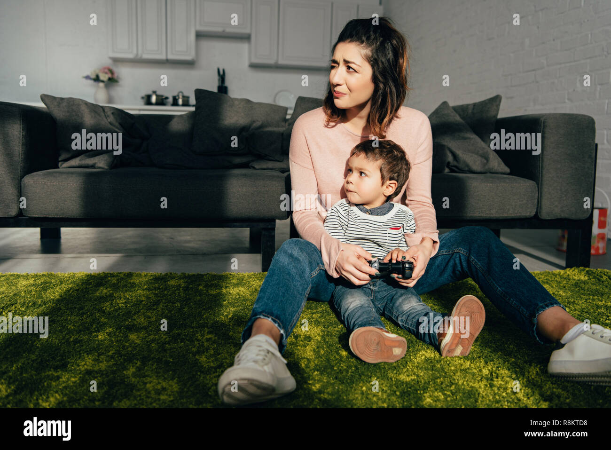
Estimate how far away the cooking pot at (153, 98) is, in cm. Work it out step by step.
Opposite edges: (140, 97), (168, 98)
True size ≈ 30.7 cm
Apparent size = √((168 − 140)² + (98 − 97)²) = 28 px
Focal length ≈ 450 px
Depth = focal length × true size ÷ apparent size = 450 × 30.7 ÷ 28 = 493.4 cm
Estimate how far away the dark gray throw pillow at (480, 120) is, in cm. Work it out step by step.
Opposite edges: (488, 98), (488, 145)
True size ≈ 24.4 cm
Apparent size = 145 − 98 = 47 px
Depth = focal length × true size ÷ apparent size = 450 × 24.4 ÷ 47 = 233.6 cm
